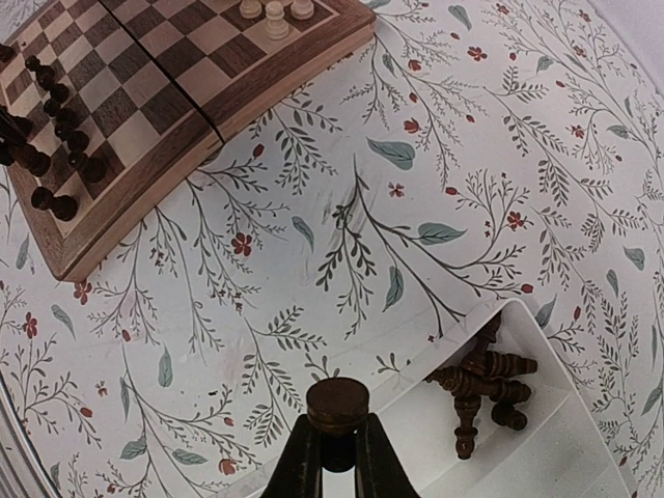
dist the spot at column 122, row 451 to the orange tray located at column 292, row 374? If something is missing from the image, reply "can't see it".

can't see it

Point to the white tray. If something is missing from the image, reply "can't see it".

column 520, row 467

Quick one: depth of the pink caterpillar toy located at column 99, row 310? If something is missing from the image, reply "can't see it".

can't see it

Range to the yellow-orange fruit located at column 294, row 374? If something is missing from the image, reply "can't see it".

can't see it

